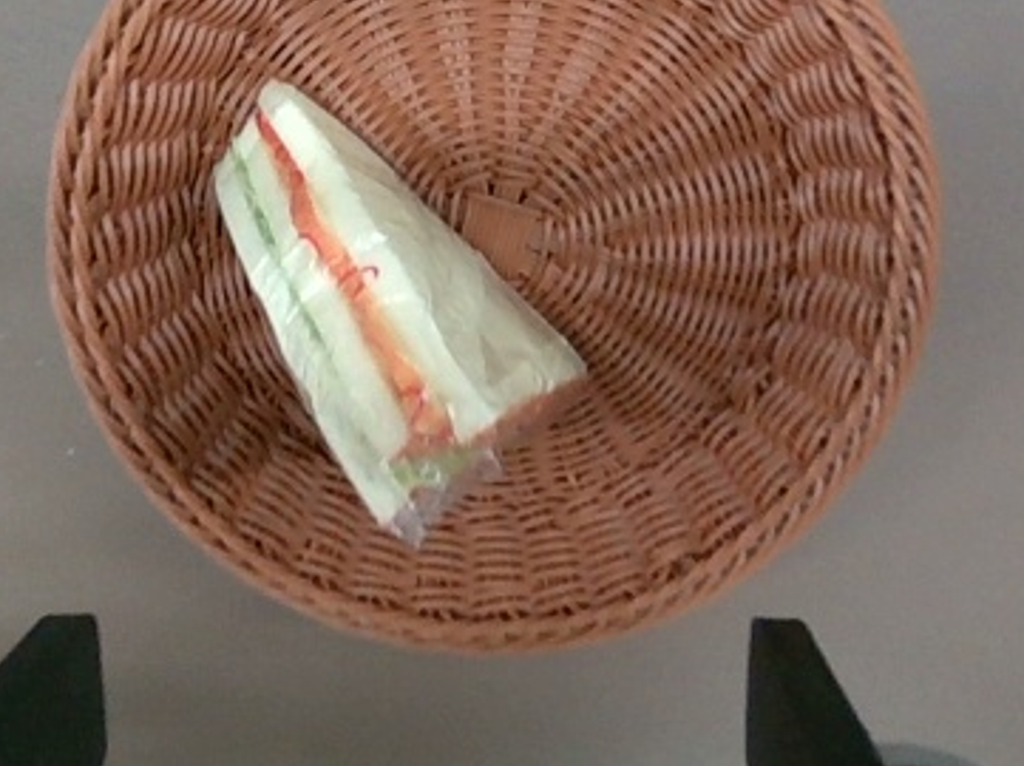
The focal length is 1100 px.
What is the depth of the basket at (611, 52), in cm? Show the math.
Actual size ≈ 28.8 cm
Opposite edges: (52, 218), (934, 218)
Size in pixels = 934 − 52 = 882 px
Distance from the camera = focal length × actual size / size in pixels = 1100 × 28.8 / 882 = 35.9 cm
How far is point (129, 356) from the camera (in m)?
0.380
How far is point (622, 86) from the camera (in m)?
0.387
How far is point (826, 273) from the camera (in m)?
0.397
